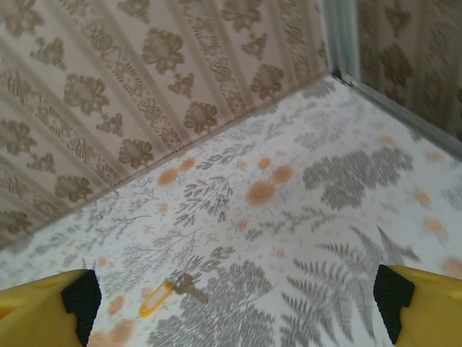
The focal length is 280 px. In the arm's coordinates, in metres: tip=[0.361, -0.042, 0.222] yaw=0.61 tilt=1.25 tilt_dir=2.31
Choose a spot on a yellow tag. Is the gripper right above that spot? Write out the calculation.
Yellow tag: at (162, 296)
Going straight down, the gripper lands: below the image
Error right in the image ≈ -0.176 m
Error up in the image ≈ 0.097 m
Image right, in the arm's axes = (cos(yaw), sin(yaw)) = (cos(0.61), sin(0.61)) = (0.820, 0.573)
Image up, in the arm's axes = (-sin(yaw), cos(yaw)) = (-0.573, 0.820)
Move = error right * image right + error up * image up = -0.176 * (0.820, 0.573) + 0.097 * (-0.573, 0.820) = (-0.200, -0.021) m
Target = tip + move = (0.361, -0.042) + (-0.200, -0.021) = (0.161, -0.063) m
Length of the move = sqrt((-0.200)^2 + (-0.021)^2) = 0.201 m
Lined up (within 0.02 m)? 0.201 >= 0.02, so no
